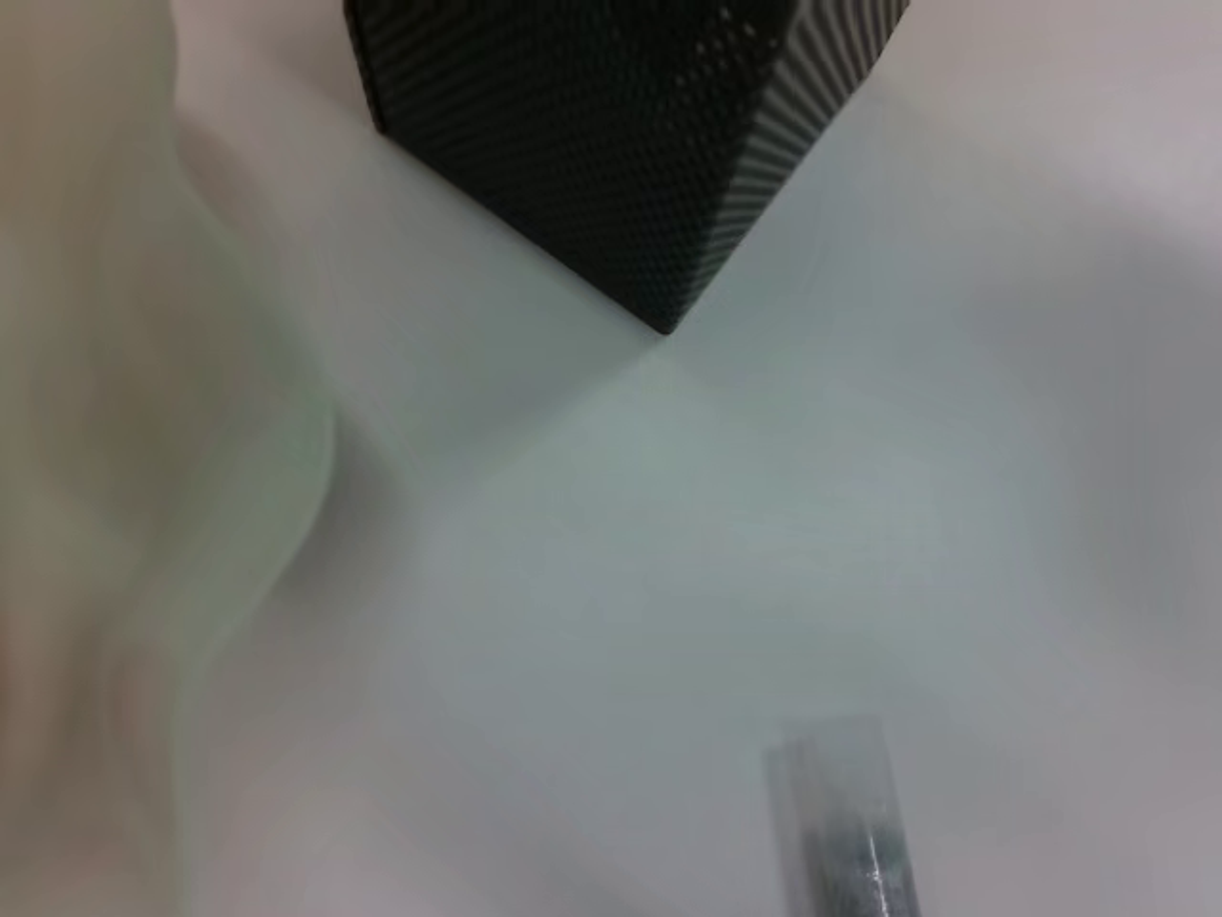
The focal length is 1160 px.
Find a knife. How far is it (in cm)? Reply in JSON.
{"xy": [841, 831], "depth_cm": 20.7}
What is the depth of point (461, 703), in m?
0.209
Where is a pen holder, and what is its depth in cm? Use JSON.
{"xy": [629, 132], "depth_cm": 17.1}
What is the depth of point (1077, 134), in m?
0.241
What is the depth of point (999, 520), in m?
0.221
